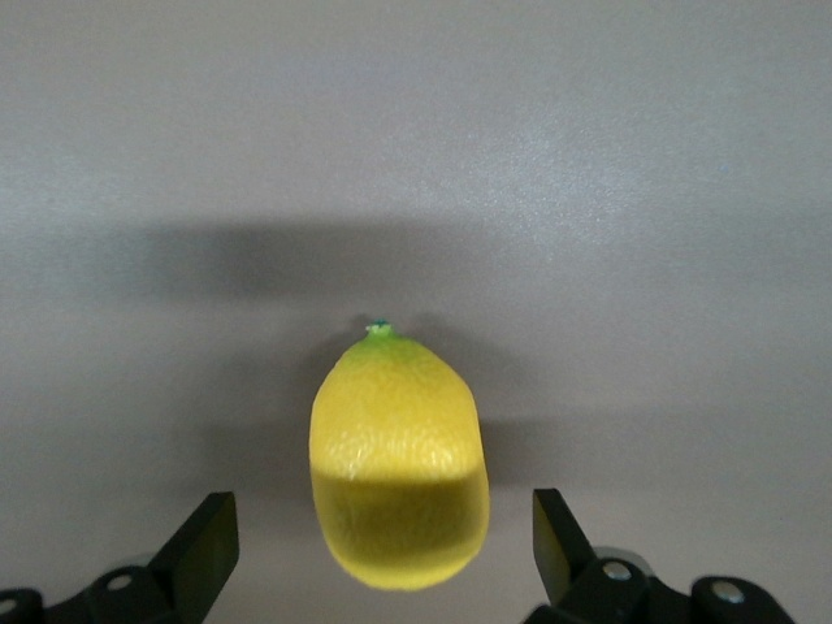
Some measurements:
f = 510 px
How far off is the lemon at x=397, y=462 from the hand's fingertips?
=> 0.031 m
